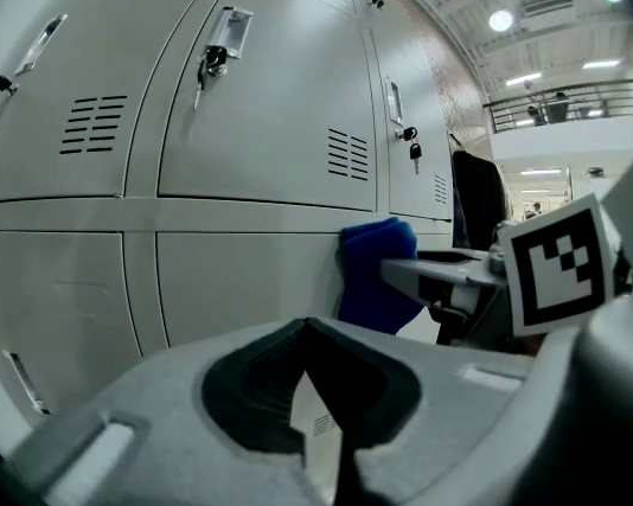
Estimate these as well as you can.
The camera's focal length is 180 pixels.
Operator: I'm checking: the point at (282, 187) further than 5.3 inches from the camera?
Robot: Yes
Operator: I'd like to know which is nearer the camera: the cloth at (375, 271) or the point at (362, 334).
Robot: The point at (362, 334)
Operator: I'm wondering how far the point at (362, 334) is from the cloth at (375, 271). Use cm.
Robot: 11.7 centimeters
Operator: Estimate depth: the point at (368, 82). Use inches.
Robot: 8.5 inches
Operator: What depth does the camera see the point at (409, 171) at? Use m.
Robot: 0.284 meters
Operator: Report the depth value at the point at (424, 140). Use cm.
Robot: 31.0 centimeters
